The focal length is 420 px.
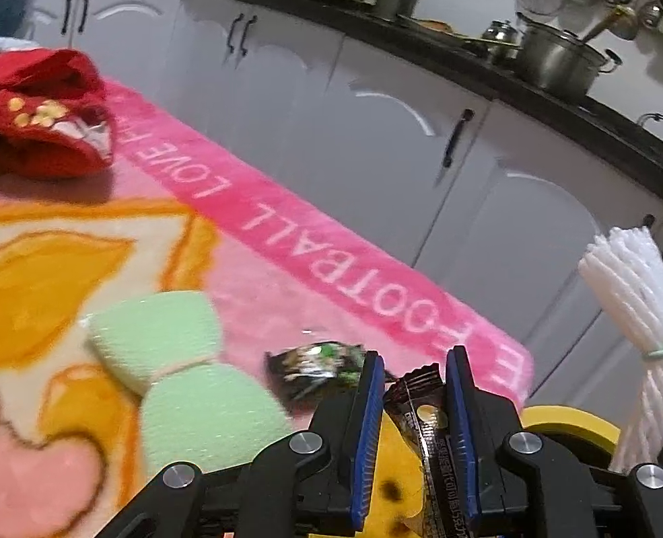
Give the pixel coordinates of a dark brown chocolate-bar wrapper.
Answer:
[451,506]

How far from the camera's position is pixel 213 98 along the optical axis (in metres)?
1.253

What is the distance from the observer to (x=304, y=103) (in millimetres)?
1000

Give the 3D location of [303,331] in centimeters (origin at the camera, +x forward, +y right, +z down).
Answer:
(29.7, -2.1, 4.5)

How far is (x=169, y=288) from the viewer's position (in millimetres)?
291

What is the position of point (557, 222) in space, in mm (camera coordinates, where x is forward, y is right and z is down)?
(679, 413, -88)

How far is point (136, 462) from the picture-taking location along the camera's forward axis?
18.6 centimetres

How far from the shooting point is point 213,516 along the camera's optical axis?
6.8cm

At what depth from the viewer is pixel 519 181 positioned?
70.8 centimetres

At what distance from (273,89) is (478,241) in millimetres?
689

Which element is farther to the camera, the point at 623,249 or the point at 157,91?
the point at 157,91

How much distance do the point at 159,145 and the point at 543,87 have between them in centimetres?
89.4

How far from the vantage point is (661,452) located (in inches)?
5.19

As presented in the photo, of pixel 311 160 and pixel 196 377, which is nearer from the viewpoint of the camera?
pixel 196 377

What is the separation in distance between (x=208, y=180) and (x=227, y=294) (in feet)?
0.567

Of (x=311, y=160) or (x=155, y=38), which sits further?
(x=155, y=38)

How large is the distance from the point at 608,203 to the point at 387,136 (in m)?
0.483

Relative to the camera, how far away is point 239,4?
41.63 inches
